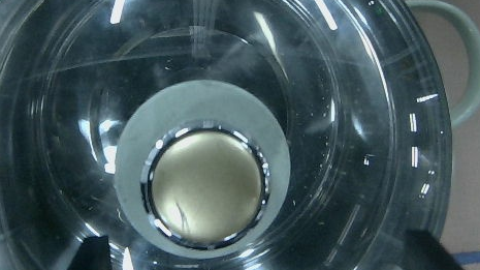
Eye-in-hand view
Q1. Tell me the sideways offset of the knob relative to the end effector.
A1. 0.016 m left

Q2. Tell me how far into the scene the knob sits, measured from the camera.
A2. approx. 0.160 m

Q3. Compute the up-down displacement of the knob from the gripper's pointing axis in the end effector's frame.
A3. 0.020 m up

